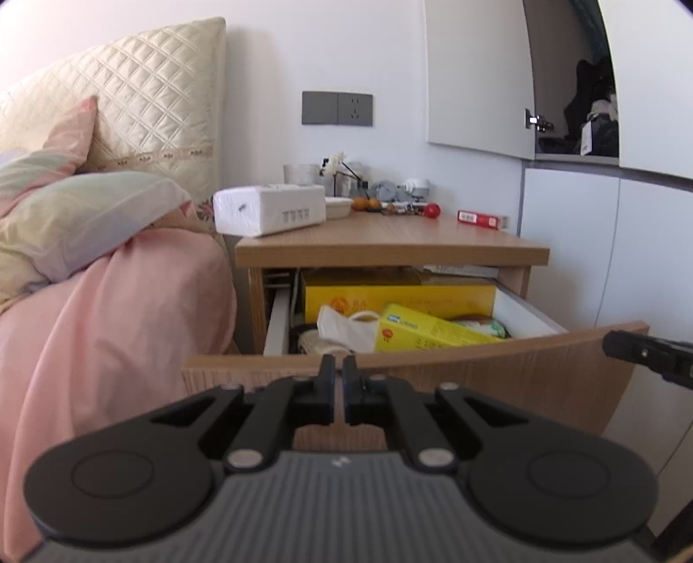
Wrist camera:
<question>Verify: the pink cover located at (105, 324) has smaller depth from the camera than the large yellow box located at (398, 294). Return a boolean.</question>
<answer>true</answer>
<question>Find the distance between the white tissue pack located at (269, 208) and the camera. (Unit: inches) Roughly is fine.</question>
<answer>14 in</answer>
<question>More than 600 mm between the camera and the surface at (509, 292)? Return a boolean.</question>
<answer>false</answer>
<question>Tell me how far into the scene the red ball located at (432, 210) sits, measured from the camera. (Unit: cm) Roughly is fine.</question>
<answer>58 cm</answer>
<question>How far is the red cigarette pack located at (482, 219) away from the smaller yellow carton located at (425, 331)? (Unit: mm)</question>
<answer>301 mm</answer>
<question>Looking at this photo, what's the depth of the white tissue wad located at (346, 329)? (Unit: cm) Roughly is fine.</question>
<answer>34 cm</answer>
